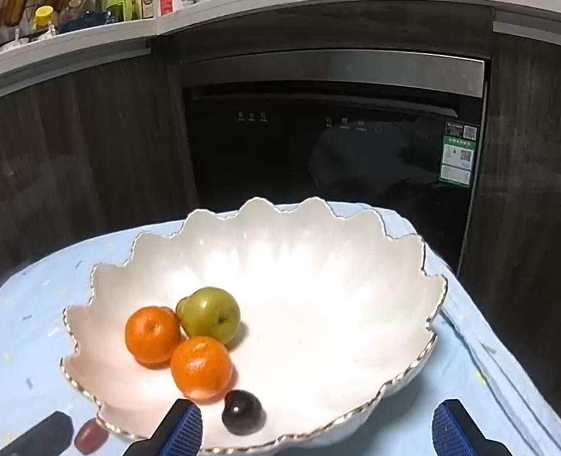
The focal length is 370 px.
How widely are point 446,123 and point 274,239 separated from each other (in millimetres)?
267

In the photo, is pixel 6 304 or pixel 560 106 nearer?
pixel 560 106

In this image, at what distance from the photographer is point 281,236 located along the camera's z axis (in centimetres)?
37.5

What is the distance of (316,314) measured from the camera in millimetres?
310

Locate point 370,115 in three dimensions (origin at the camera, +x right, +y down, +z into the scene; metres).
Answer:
(0.122, -0.163, 0.500)

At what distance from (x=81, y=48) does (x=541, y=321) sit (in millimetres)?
882

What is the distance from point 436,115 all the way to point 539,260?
0.235 m

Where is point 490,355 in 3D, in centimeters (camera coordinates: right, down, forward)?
(16.3, 9.3, 24.0)

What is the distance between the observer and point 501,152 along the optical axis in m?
0.392

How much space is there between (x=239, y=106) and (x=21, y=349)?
1.718ft

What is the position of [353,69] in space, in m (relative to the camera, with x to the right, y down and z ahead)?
(0.096, -0.228, 0.481)

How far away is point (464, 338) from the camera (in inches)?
10.25

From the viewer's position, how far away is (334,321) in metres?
0.299

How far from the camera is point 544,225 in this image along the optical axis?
0.380m

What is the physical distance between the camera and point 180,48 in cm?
68.8

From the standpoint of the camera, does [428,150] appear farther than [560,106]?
Yes

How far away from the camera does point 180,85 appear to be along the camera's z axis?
0.733 meters

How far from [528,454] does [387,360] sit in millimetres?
118

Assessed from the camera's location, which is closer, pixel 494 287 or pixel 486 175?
pixel 486 175

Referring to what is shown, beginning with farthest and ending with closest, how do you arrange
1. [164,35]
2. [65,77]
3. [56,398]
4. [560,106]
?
[164,35] > [65,77] > [560,106] > [56,398]

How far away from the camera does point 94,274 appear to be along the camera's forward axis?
295mm

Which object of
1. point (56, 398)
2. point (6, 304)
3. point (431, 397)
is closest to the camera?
point (431, 397)

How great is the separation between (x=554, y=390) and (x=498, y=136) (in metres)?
0.409
